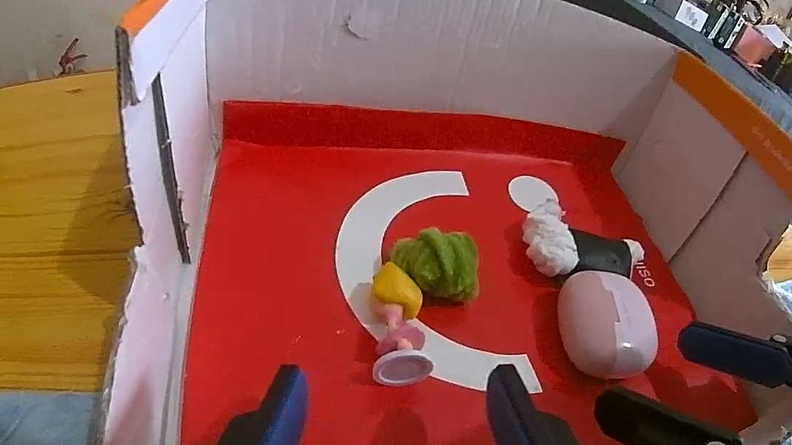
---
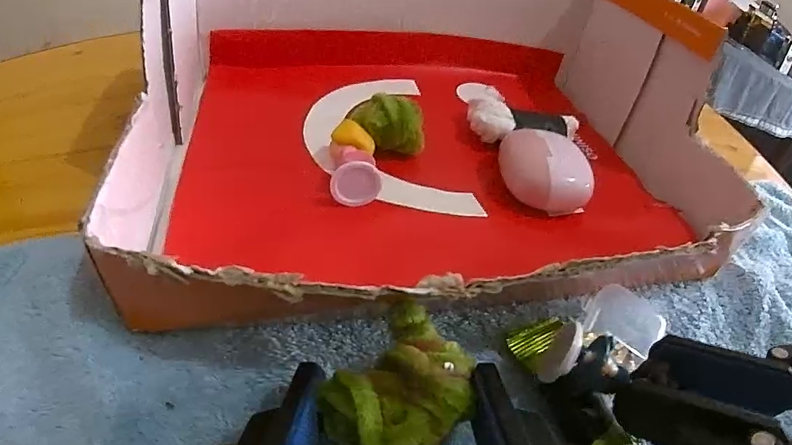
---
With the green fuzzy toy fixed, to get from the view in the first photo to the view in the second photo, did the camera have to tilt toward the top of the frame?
No
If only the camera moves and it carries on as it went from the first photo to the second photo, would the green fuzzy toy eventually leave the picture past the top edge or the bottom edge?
The top edge
